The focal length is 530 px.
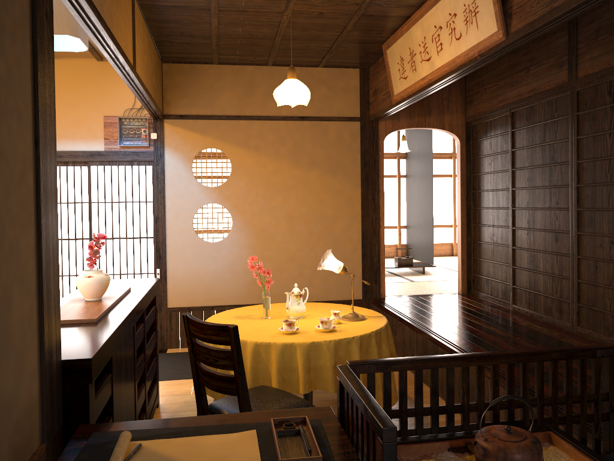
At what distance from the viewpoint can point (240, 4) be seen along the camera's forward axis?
13.3 ft

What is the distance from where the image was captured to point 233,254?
18.9ft

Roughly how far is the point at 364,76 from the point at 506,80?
1.52 meters

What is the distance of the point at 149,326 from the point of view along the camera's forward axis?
3.65 meters

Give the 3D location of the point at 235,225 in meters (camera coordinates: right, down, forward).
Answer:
(-0.78, 0.11, 5.77)

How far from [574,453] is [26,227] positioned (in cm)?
186

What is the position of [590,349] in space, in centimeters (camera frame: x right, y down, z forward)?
(112, 53, 210)

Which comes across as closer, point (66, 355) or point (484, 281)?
point (66, 355)

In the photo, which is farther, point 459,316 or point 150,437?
point 459,316

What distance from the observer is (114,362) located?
242 cm

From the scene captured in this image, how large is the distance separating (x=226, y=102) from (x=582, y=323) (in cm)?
399

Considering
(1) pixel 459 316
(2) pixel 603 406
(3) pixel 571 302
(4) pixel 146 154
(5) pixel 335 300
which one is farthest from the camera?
(5) pixel 335 300

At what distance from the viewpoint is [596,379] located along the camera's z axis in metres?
2.12

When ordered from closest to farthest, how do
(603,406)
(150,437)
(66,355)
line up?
(150,437)
(66,355)
(603,406)

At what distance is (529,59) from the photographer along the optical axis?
4.91m

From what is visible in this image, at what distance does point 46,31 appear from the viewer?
5.96 feet

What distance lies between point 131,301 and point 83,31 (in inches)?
84.9

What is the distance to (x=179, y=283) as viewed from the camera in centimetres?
569

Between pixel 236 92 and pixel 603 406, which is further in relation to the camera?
pixel 236 92

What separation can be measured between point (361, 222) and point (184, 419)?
14.1 ft

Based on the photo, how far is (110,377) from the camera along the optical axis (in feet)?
7.68

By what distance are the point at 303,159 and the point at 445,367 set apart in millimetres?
4096

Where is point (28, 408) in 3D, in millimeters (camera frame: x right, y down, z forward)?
(-854, 592, 1630)
